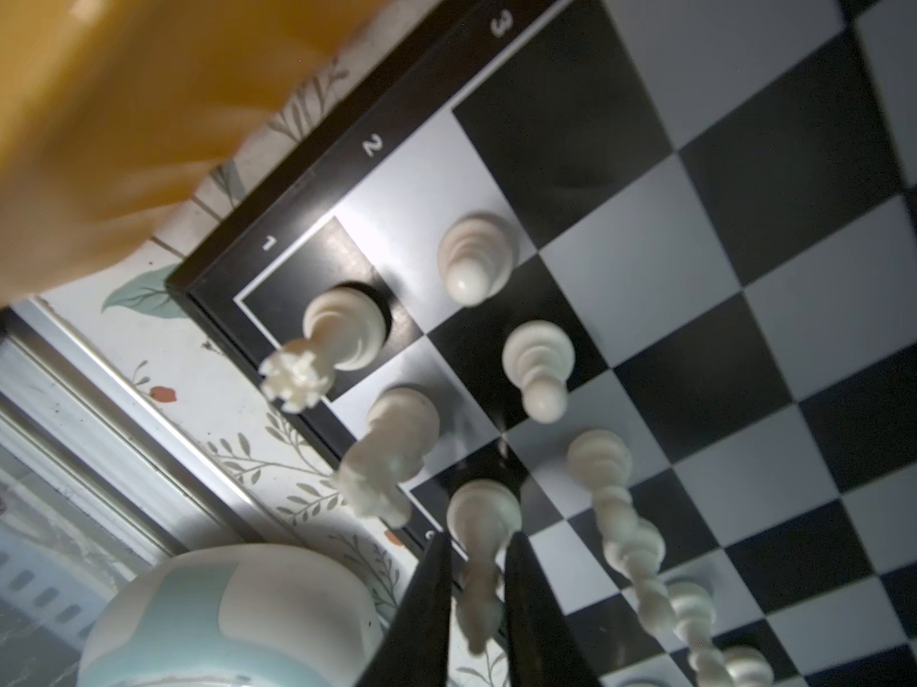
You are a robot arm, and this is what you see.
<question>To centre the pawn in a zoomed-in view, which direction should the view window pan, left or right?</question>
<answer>right</answer>
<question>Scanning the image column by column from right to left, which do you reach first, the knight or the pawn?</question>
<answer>the pawn</answer>
